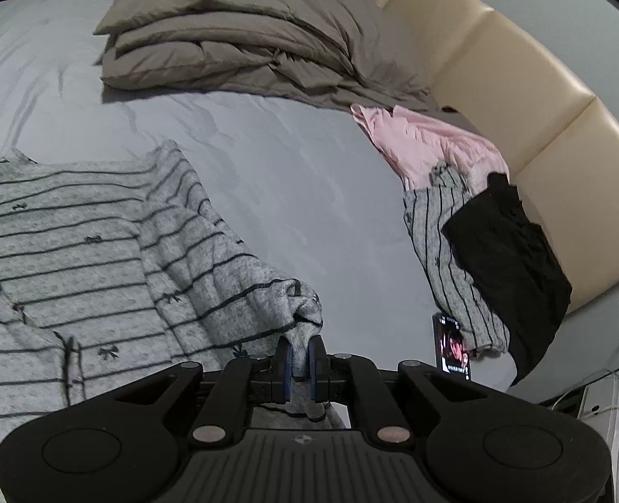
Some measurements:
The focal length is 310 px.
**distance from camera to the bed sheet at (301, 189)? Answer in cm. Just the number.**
45.6

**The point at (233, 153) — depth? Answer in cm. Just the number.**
43.5

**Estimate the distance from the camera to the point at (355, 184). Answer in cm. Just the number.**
53.0

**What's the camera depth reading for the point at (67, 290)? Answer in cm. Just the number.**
21.9

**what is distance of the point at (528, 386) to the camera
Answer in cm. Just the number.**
80.8

